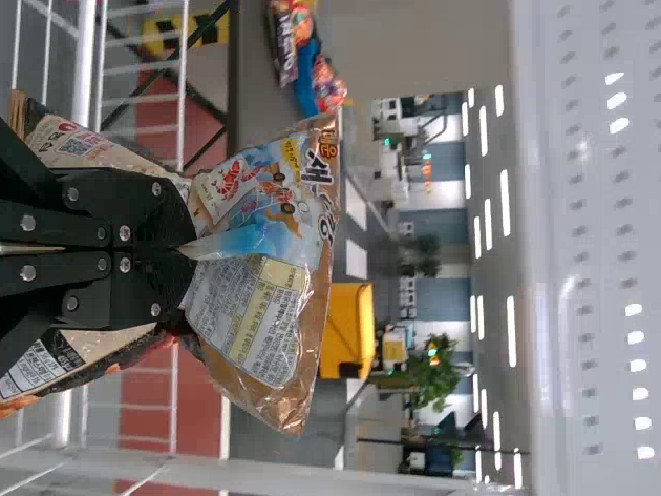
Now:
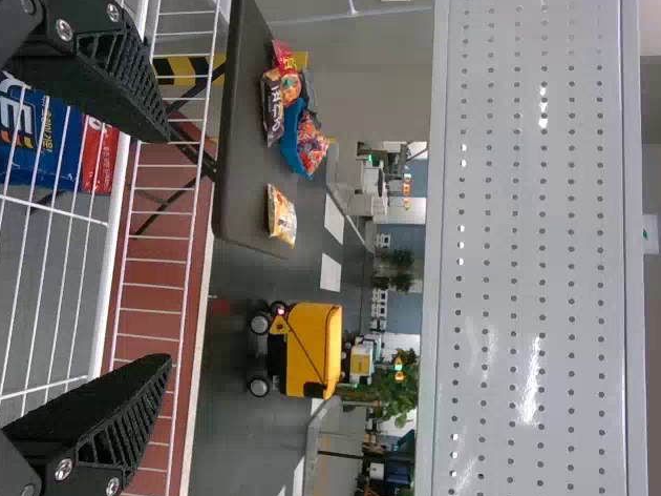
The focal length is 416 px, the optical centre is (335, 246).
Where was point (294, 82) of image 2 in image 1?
[304, 18]
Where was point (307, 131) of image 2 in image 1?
[323, 75]
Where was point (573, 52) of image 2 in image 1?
out of view
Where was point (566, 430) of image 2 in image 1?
out of view
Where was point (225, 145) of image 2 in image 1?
[234, 74]
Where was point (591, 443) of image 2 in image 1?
out of view
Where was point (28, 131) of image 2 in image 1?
out of view
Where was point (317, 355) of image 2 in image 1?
[349, 331]
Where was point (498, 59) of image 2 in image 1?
out of view
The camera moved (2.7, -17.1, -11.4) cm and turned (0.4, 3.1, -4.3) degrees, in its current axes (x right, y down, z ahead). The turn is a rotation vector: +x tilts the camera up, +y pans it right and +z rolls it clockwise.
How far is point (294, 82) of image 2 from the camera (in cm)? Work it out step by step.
Match in image 1: (304, 18)
Lens distortion: small
Corrected for the turn = (304, 18) rotated by (-0.4, -3.1, 4.3) degrees = (299, 18)
Parallax in y = 18 - 82 = -64 px
Pixels from centre = 18 - 246 = -228 px
Depth = (focal length * move down - pixels from centre * move ahead) / parallax = (416 * (-17.1) - (-228) * (-11.4)) / (-64) = (-7113.6 - 2599.2) / (-64) = -9712.8 / (-64) = 151.8 cm
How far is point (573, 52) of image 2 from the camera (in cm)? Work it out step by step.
Match in image 1: out of view, so can't triangulate
Depth ~ 39.2 cm
